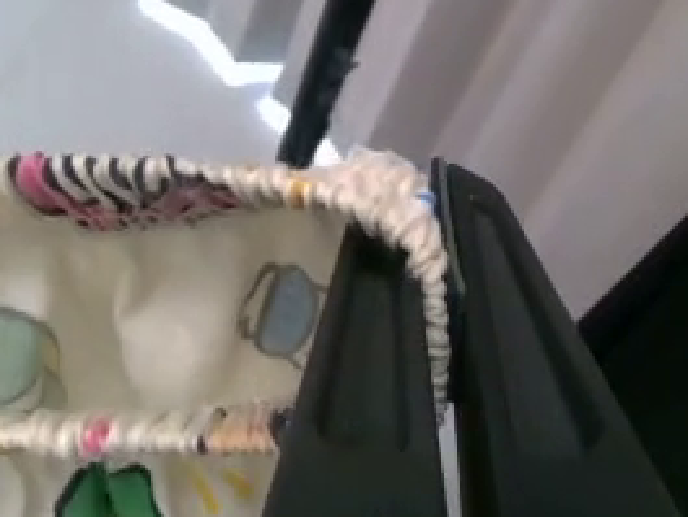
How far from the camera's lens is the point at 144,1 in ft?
5.41

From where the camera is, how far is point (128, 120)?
145.4cm

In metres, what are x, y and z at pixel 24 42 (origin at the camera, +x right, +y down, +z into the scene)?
(-0.573, -0.389, 1.497)

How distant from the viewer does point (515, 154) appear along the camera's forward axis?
1217mm

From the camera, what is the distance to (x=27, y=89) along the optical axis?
1431 millimetres

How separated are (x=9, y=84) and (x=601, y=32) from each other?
97.5 cm

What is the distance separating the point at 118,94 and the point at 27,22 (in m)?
0.24

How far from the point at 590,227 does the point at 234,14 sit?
78.7 centimetres

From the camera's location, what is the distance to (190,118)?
1.50 metres

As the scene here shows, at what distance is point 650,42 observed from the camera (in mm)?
1003

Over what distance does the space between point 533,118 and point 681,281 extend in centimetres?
60.8

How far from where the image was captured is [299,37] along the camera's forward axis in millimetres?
1470

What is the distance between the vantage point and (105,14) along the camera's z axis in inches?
62.92

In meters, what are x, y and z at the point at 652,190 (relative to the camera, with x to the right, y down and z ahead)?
(0.390, -0.086, 1.050)

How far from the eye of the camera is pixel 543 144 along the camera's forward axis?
3.876ft

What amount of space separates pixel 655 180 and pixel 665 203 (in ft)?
0.11

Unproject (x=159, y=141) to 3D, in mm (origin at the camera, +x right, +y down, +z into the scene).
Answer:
(-316, -204, 1449)

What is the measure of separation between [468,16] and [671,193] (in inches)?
15.41
